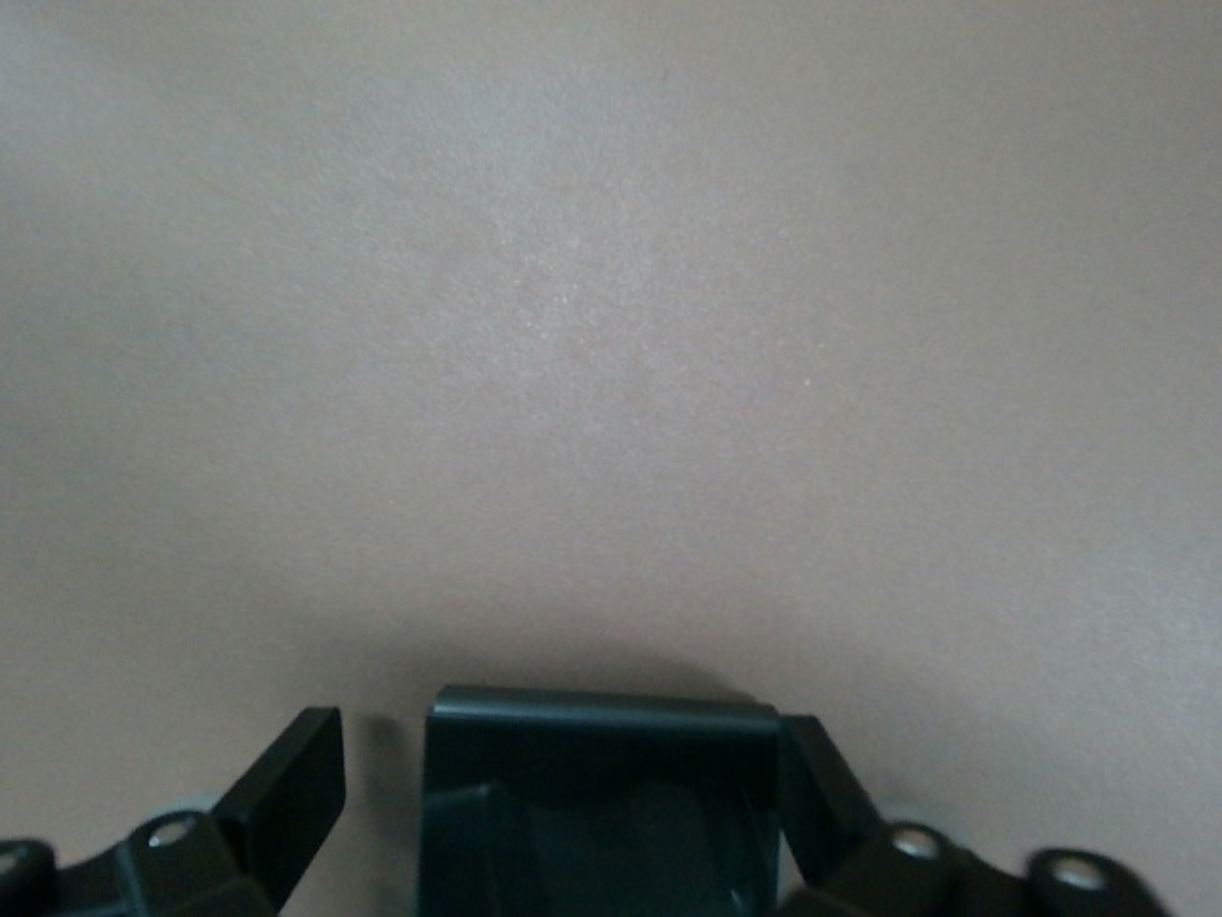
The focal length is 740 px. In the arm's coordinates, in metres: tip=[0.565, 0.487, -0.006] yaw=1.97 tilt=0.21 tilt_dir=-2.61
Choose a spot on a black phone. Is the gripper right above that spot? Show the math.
Black phone: at (602, 793)
Spot straight below the gripper: (567, 730)
Error right in the picture ≈ 0.009 m
Error up in the picture ≈ -0.006 m
Picture right, in the arm's axes = (cos(yaw), sin(yaw)) = (cos(1.97), sin(1.97)) = (-0.389, 0.921)
Picture up, in the arm's axes = (-sin(yaw), cos(yaw)) = (-0.921, -0.389)
Move = error right × picture right + error up × picture up = 0.009 × (-0.389, 0.921) + (-0.006) × (-0.921, -0.389) = (0.002, 0.011) m
Goal = tip + move = (0.565, 0.487) + (0.002, 0.011) = (0.567, 0.498) m
Distance to move = √(0.002² + 0.011²) = 0.011 m
Lined up (within 0.02 m)? 0.011 < 0.02, so yes
